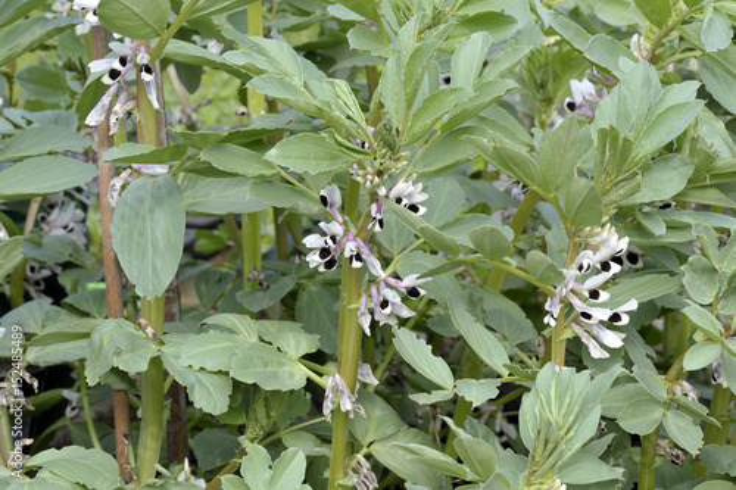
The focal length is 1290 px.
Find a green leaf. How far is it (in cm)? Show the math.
Pixel: (149, 233)
Endpoints: (147, 296), (152, 177)
Size in pixels = sqrt((152 - 147)^2 + (296 - 177)^2) = 119 px
Physical size: about 7.9 cm
Distance from the camera = focal length * physical size / size in pixels = 1290 * 7.9 / 119 = 85.6 cm
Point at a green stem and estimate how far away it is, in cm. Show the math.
Pixel: (492, 284)
Endpoints: (448, 455), (530, 190)
Size in pixels = sqrt((530 - 448)^2 + (455 - 190)^2) = 277 px
Physical size: about 20.9 cm
Distance from the camera = focal length * physical size / size in pixels = 1290 * 20.9 / 277 = 97.3 cm
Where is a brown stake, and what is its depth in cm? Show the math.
Pixel: (111, 265)
Endpoints: (97, 27), (128, 481)
Size in pixels = sqrt((128 - 97)^2 + (481 - 27)^2) = 455 px
Physical size: about 34.5 cm
Distance from the camera = focal length * physical size / size in pixels = 1290 * 34.5 / 455 = 97.8 cm
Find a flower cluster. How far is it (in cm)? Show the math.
Pixel: (591, 292)
Endpoints: (591, 355), (608, 227)
Size in pixels = sqrt((608 - 591)^2 + (355 - 227)^2) = 129 px
Physical size: about 7.9 cm
Distance from the camera = focal length * physical size / size in pixels = 1290 * 7.9 / 129 = 79.0 cm
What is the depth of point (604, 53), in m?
0.916
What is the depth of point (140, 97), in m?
0.885
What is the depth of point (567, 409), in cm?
74.3
